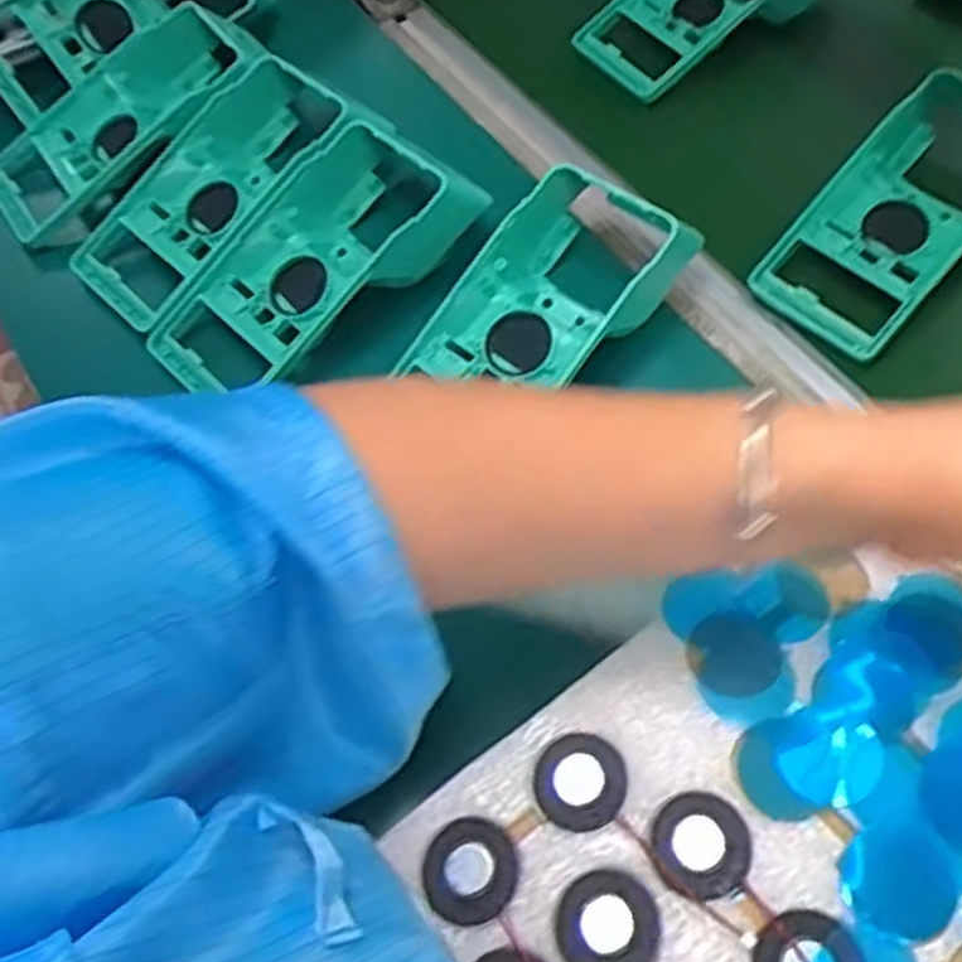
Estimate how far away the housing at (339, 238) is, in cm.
52.6
